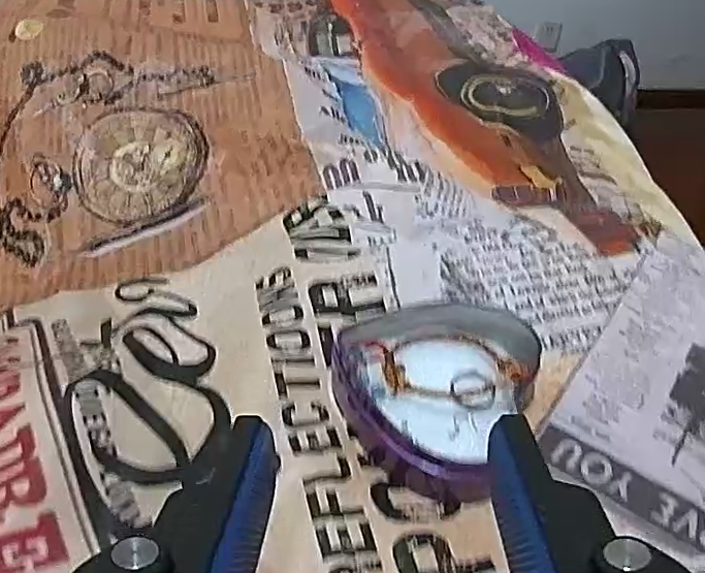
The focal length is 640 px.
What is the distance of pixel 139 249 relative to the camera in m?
0.509

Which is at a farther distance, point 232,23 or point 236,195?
point 232,23

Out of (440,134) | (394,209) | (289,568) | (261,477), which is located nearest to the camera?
(261,477)

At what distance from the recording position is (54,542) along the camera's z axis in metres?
0.242

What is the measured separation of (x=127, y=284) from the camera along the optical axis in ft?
1.575

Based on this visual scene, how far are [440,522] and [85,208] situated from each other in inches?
16.59

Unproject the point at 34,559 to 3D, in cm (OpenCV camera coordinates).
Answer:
(-13.8, 11.7, 23.2)

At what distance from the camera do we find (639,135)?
185.1 cm

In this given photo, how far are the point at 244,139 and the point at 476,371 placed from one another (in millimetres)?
352

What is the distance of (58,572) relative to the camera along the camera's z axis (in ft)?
0.762

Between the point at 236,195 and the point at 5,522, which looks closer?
the point at 5,522

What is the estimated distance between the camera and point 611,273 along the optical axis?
394 mm

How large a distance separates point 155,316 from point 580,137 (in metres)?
0.551

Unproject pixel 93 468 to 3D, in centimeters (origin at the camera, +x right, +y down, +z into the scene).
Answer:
(-12.4, 8.6, 27.7)

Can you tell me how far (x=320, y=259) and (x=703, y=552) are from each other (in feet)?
0.878

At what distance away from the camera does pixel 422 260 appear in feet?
1.268

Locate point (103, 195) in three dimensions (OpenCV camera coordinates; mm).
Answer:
(-225, -81, 540)

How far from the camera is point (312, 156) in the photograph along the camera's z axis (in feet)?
1.790

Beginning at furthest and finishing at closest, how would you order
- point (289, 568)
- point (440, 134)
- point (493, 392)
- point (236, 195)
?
1. point (440, 134)
2. point (236, 195)
3. point (493, 392)
4. point (289, 568)

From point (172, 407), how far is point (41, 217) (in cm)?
28.7

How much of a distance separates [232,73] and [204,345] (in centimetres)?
37.4

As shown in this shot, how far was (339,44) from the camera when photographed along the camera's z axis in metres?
0.770

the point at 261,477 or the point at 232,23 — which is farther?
the point at 232,23
